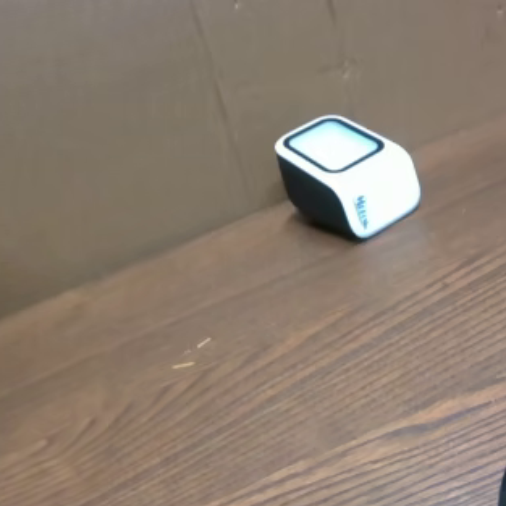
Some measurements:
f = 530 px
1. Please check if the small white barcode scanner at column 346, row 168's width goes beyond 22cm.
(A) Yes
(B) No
(B) No
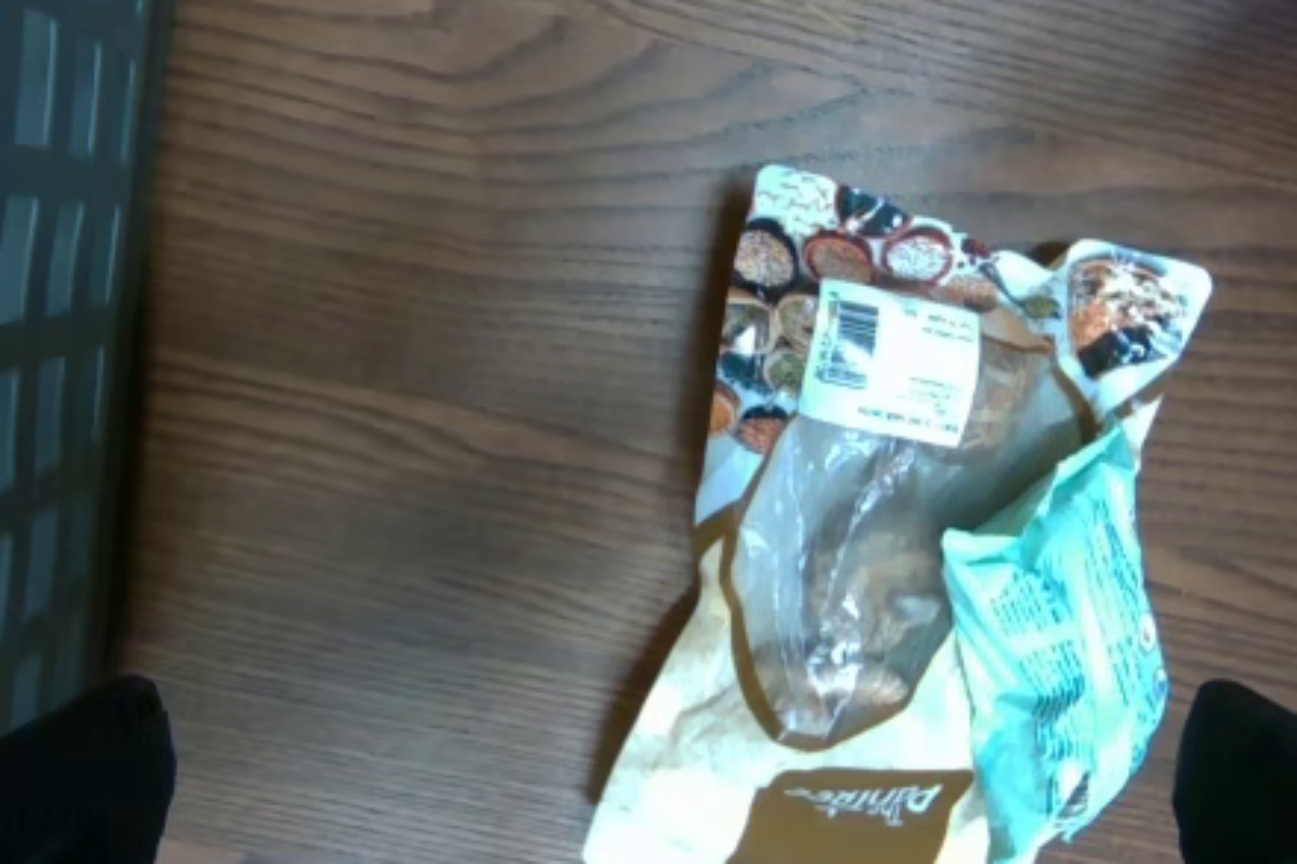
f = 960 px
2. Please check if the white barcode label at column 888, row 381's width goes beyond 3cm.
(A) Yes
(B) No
(A) Yes
